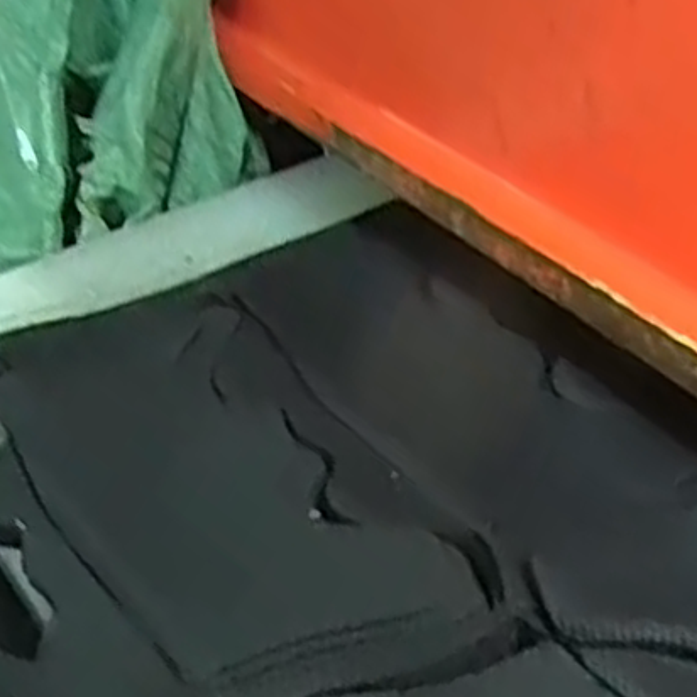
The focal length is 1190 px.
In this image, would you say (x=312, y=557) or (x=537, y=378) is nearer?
(x=312, y=557)

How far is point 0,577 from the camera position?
1.731 ft

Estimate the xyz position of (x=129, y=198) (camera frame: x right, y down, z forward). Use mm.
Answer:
(-143, -96, 783)

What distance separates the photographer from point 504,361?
61.4 cm

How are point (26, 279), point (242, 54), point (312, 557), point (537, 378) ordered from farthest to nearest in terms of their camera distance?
point (242, 54)
point (26, 279)
point (537, 378)
point (312, 557)

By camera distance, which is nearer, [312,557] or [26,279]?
[312,557]

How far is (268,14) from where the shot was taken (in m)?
0.770

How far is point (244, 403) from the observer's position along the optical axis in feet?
2.014

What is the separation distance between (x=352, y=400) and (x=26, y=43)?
0.342 m

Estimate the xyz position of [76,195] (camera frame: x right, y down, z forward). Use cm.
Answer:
(-17.6, -9.8, 77.6)

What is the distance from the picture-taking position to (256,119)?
848 mm

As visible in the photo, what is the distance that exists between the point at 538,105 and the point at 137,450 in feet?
0.849

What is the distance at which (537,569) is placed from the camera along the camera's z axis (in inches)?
19.36

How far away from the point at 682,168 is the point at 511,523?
0.559 feet

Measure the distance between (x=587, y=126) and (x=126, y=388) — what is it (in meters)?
0.262

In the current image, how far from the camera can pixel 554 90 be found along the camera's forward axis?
1.905 ft

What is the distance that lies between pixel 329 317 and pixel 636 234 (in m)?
0.180

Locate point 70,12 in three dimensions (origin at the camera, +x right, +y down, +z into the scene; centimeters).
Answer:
(-17.7, -21.2, 77.4)

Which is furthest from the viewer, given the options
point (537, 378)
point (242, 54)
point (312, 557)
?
point (242, 54)

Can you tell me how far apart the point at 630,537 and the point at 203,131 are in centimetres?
43.9

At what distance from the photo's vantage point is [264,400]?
61.5cm

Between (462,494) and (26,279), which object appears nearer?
(462,494)

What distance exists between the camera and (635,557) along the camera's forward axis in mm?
498
